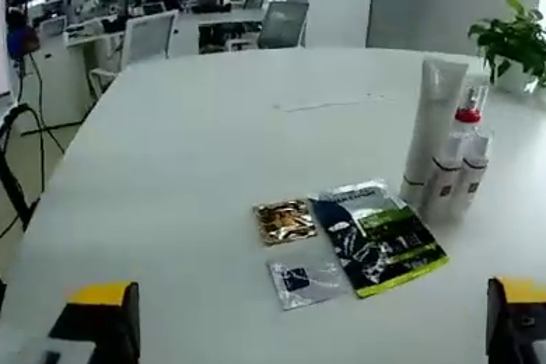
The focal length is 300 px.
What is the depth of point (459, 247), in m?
0.306
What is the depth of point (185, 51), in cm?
212.0
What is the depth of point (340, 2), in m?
2.766
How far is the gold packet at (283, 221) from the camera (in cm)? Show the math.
Real size ≈ 6.1 cm
Endpoints: (260, 227), (311, 216)
Size in pixels = sqrt((311 - 260)^2 + (227 - 216)^2) = 52 px
Depth = focal length * real size / size in pixels = 300 * 6.1 / 52 = 35.2 cm
